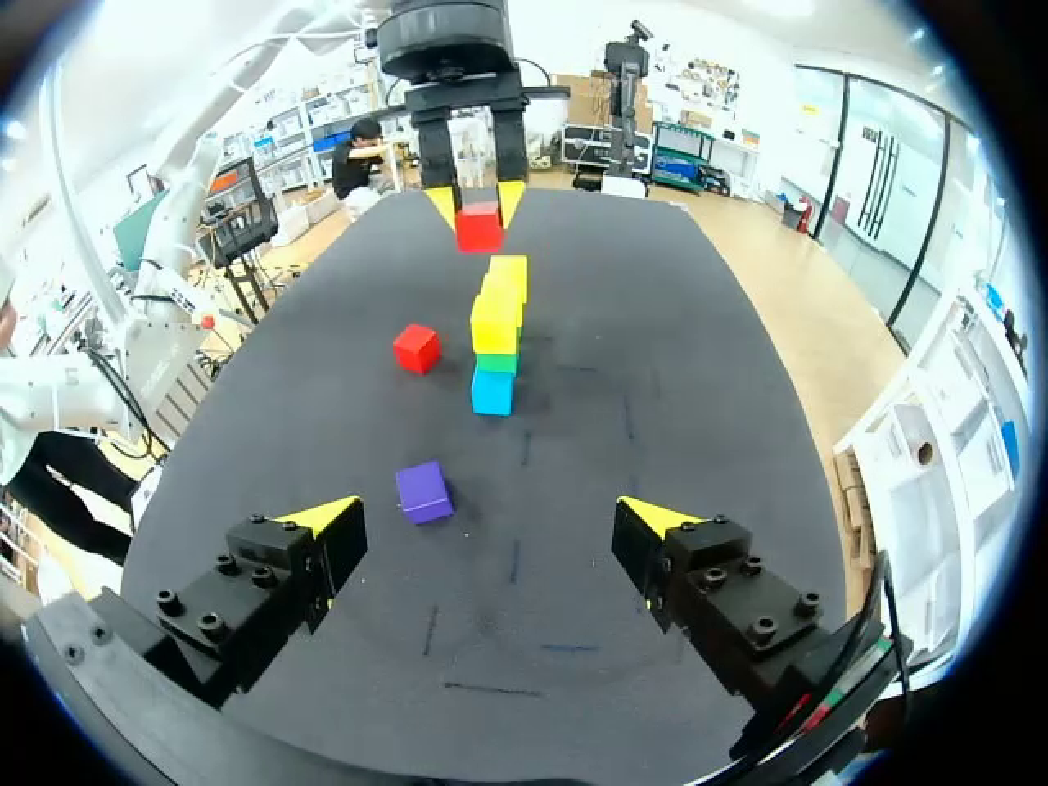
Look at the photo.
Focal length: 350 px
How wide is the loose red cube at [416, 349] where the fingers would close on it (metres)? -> 0.044 metres
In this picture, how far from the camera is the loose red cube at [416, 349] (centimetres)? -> 29.8 centimetres
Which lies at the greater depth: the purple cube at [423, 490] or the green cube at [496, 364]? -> the green cube
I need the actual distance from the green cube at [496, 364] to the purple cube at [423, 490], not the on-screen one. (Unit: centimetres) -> 10.8 centimetres
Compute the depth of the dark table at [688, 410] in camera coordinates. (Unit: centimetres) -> 27.1 centimetres
